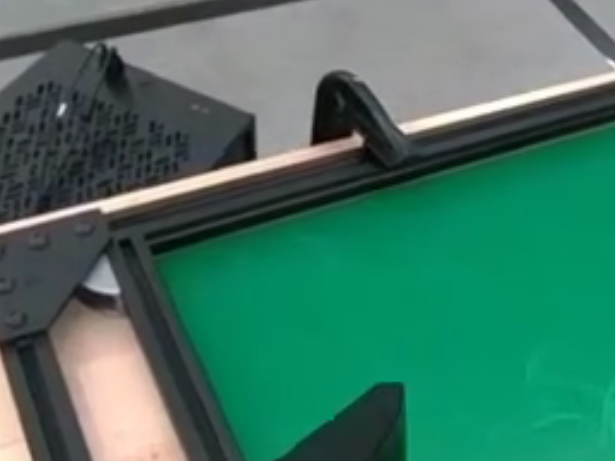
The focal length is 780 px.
Question: Quick one: depth of pixel 428,130?
Answer: approximately 47.3 centimetres

Question: At what distance from the camera does pixel 397,366 appear?
Answer: approximately 38.5 centimetres

Question: I'd like the distance from the camera to pixel 323,166.
Answer: approximately 45.8 centimetres

Question: Now find how far pixel 419,380 is from pixel 428,130.
Answer: approximately 16.5 centimetres

Question: Is pixel 500,423 nearer to the camera than pixel 440,152, or the other way round?
Answer: pixel 500,423

Question: Say the depth of pixel 556,457.
Answer: approximately 35.4 centimetres

Question: If I drew a straight line from pixel 323,166 to pixel 556,457, how long would it be?
Answer: approximately 20.9 centimetres

Question: what is distance of pixel 419,380 to the camera
Answer: approximately 38.0 centimetres

